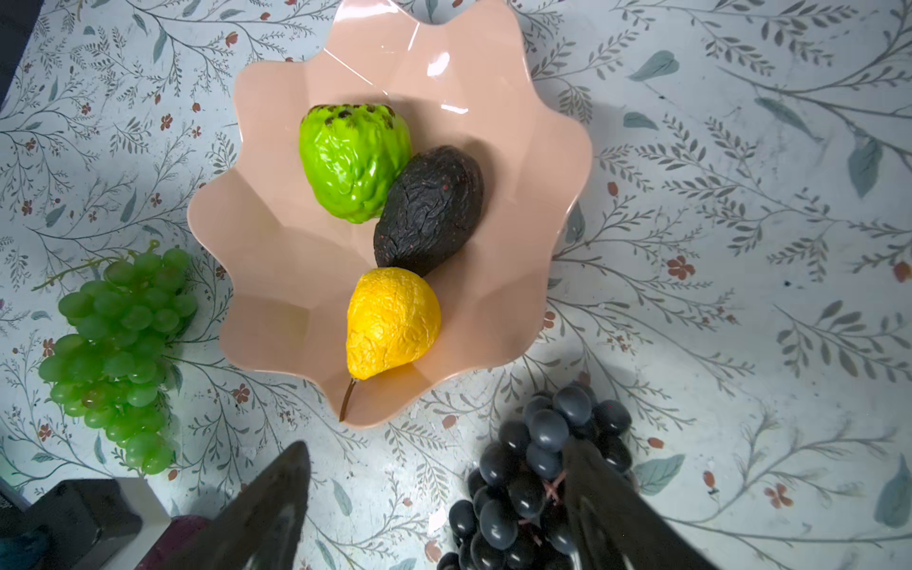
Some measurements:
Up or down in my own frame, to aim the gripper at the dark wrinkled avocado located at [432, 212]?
up
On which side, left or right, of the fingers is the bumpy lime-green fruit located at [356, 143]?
left
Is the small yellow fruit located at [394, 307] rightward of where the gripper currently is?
No
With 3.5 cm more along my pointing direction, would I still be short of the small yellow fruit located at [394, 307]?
Yes
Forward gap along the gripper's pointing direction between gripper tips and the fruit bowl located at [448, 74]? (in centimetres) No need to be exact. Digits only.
19
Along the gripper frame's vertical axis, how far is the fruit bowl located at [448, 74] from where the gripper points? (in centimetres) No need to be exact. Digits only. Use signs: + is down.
-11
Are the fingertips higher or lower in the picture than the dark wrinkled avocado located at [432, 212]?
Lower
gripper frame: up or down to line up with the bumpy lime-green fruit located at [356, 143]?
up
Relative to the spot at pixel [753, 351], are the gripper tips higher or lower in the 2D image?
Lower
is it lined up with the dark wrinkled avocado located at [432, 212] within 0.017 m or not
No
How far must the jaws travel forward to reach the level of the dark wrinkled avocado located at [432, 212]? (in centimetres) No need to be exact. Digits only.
12
